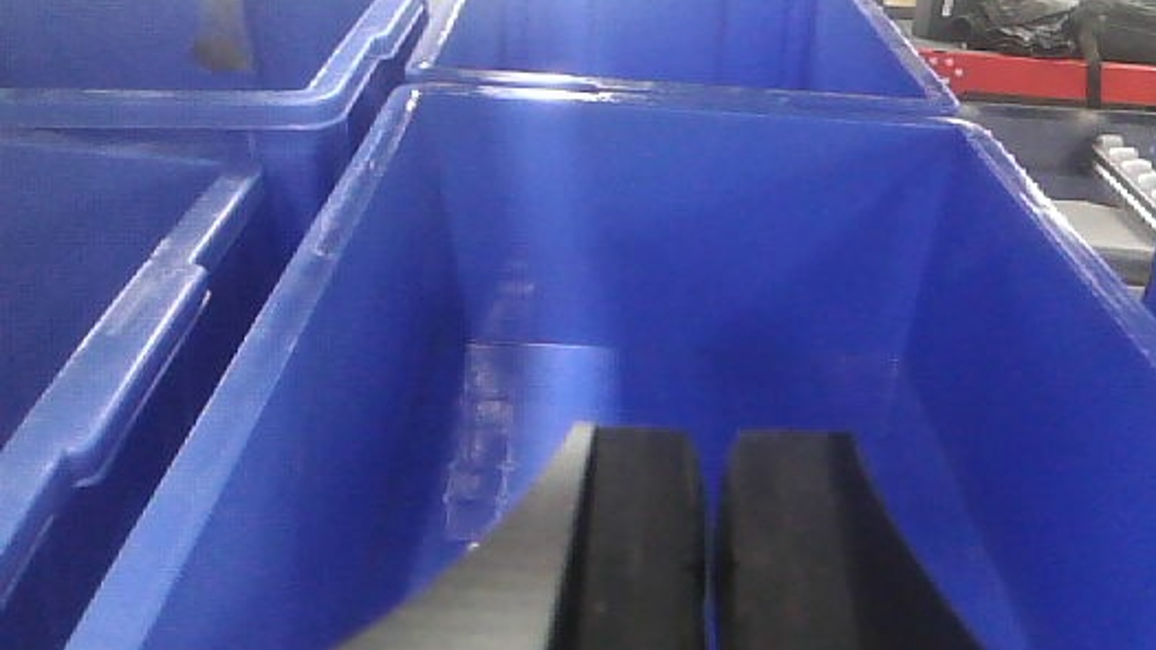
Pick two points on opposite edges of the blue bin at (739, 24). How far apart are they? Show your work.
Physical size ≈ 34.6 cm
Opposite edges: (443, 4), (900, 35)
Apparent size = √((900 - 443)² + (35 - 4)²) = 458 px
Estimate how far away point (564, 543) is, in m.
0.093
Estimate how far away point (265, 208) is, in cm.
53.6
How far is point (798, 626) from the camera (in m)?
0.083
